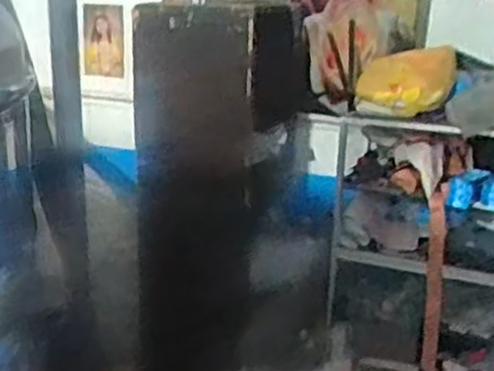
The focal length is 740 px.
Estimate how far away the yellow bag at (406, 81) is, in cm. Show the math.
Edges: (355, 91), (456, 77)
Physical span ≈ 23.7 cm
Apparent span = √((456 - 355)² + (91 - 77)²) = 102 px
Distance = focal length × physical span / apparent span = 740 × 23.7 / 102 = 171.9 cm
